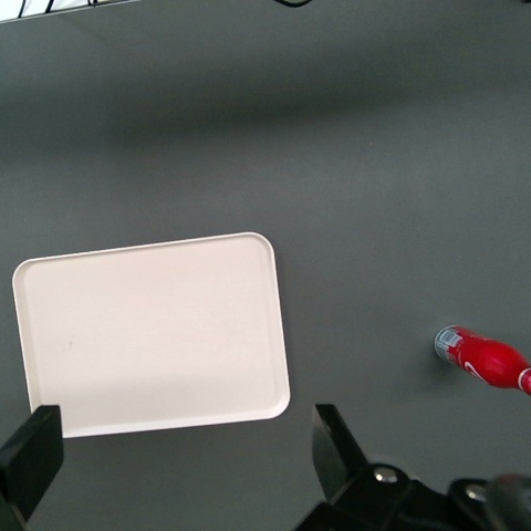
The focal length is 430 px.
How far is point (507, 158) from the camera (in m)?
0.587
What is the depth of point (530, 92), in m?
0.583
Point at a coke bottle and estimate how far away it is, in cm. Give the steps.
Position in the image: (495, 363)
Edge pixels: (487, 384), (507, 344)
Apparent size = sqrt((507 - 487)^2 + (384 - 344)^2) = 45 px
Real size ≈ 5.2 cm
Distance from the camera = focal length * real size / apparent size = 430 * 5.2 / 45 = 49.7 cm
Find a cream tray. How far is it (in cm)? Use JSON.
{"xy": [151, 333], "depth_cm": 61.7}
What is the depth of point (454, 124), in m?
0.589
